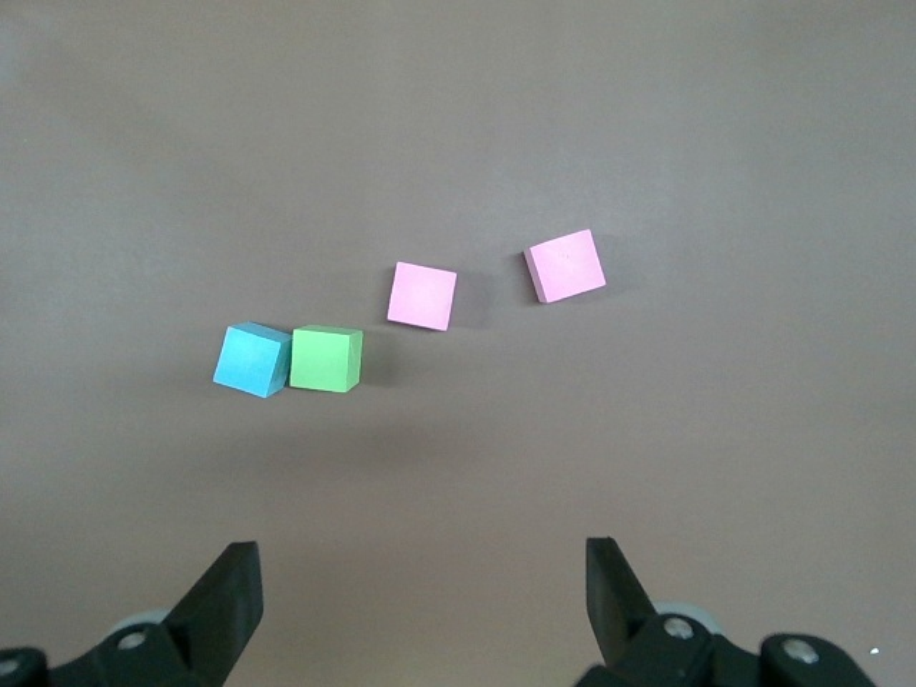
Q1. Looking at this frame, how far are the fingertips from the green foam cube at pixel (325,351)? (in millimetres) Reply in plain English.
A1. Distance from the claw tips to the green foam cube at pixel (325,351) is estimated at 423 mm.

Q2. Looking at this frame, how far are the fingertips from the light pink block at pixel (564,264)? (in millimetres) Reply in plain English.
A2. Distance from the claw tips to the light pink block at pixel (564,264) is estimated at 432 mm.

